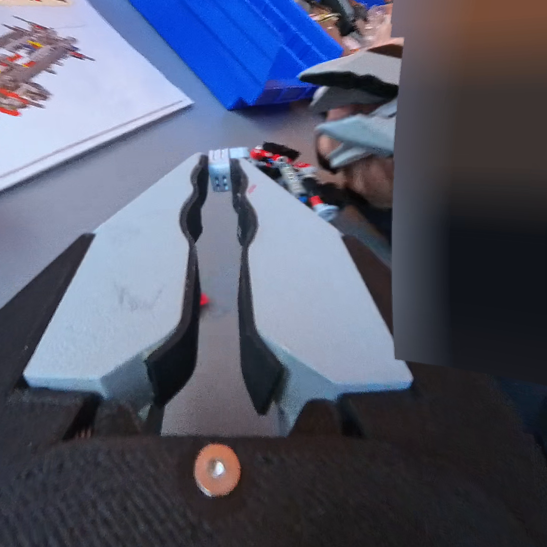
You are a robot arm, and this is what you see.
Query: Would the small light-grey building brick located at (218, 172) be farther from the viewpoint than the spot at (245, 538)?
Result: Yes.
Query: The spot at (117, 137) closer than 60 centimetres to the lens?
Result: Yes.
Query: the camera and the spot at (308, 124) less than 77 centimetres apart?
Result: Yes.
